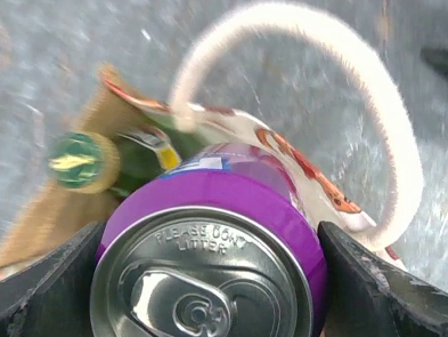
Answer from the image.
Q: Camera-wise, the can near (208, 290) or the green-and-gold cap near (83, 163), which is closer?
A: Closer: the can
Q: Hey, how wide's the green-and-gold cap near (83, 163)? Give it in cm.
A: Somewhere near 3 cm.
